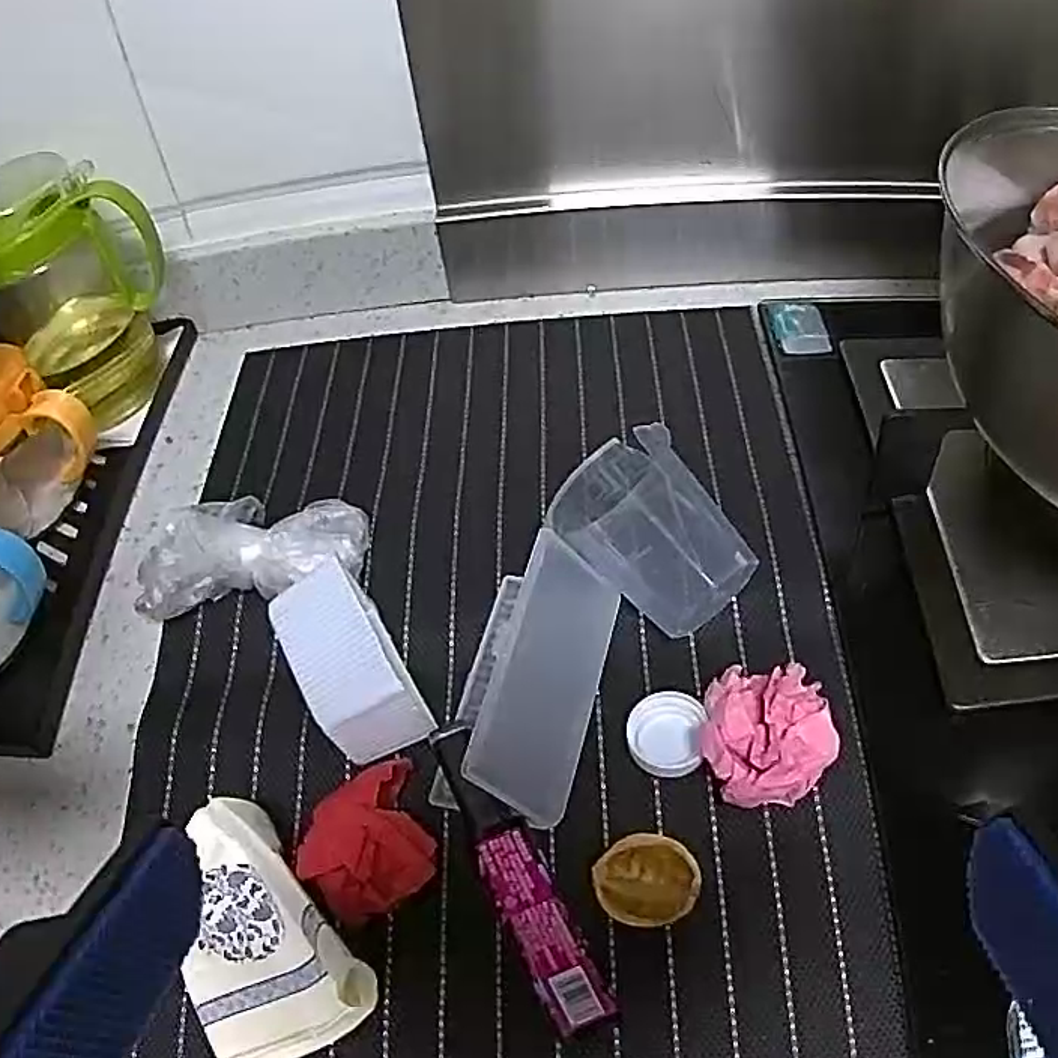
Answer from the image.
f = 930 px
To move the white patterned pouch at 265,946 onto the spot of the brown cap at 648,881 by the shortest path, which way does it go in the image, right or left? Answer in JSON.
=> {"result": "right"}
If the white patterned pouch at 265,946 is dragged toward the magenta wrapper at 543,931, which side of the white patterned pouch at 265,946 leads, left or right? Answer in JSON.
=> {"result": "right"}
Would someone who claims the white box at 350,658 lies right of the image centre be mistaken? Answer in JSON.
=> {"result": "yes"}
